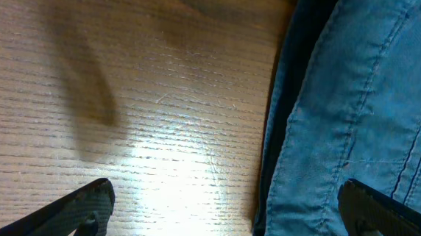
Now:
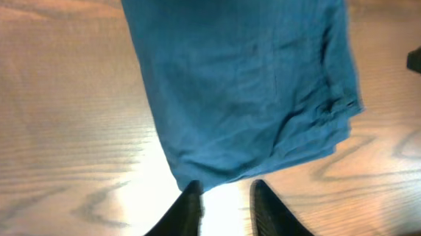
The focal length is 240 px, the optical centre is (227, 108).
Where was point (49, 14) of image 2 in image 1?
[203, 5]
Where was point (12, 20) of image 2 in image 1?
[125, 0]
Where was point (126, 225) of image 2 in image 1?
out of view
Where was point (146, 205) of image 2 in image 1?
out of view
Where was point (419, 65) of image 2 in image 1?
moved
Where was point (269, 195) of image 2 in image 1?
on the gripper
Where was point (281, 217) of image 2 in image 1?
on the gripper
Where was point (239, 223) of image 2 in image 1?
out of view
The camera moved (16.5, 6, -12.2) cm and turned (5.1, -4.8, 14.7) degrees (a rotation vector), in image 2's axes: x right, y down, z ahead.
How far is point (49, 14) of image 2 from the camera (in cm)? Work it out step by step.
Match in image 1: (203, 5)
Lens distortion: small
Corrected for the turn = (203, 5) rotated by (-5.1, 4.8, -14.7) degrees = (202, 36)
Shift in x = 202 - 49 = 153 px
Pixels from centre = 202 - 227 = -25 px
Depth = (focal length × move right - pixels from centre × move ahead) / shift = (240 × 16.5 - (-25) × (-12.2)) / 153 = (3960 - 305) / 153 = 3655 / 153 = 23.9 cm
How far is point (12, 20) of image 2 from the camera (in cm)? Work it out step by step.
Match in image 1: (125, 0)
Lens distortion: small
Corrected for the turn = (125, 0) rotated by (-5.1, 4.8, -14.7) degrees = (131, 52)
Shift in x = 131 - 12 = 119 px
Pixels from centre = 131 - 227 = -96 px
Depth = (focal length × move right - pixels from centre × move ahead) / shift = (240 × 16.5 - (-96) × (-12.2)) / 119 = (3960 - 1171.2) / 119 = 2788.8 / 119 = 23.4 cm
